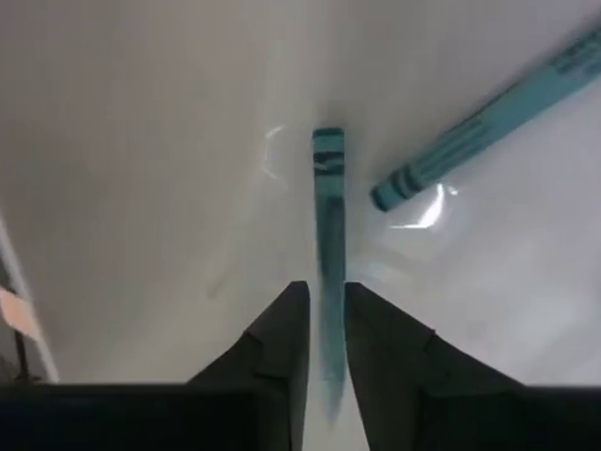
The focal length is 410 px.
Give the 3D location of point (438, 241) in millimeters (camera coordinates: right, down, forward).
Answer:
(43, 5, 127)

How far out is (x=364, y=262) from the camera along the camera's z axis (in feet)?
0.469

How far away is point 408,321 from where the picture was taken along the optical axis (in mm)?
80

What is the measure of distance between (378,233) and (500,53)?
2.44 inches

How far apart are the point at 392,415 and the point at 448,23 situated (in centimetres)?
8.5

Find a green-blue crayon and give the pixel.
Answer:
(327, 214)

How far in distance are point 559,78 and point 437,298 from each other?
7.5cm

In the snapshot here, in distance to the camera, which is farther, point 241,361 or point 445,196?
point 445,196

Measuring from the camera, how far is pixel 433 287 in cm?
13.7

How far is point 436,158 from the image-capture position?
0.111 meters

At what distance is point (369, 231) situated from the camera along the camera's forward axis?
135 mm

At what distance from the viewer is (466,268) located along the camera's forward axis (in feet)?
0.425

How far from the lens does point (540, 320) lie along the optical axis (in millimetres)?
131

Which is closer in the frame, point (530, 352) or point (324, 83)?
point (324, 83)

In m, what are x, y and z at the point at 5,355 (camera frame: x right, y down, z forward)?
(-2.134, 0.938, 2.840)

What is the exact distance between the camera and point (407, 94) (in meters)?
0.105

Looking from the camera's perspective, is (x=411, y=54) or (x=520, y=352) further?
(x=520, y=352)
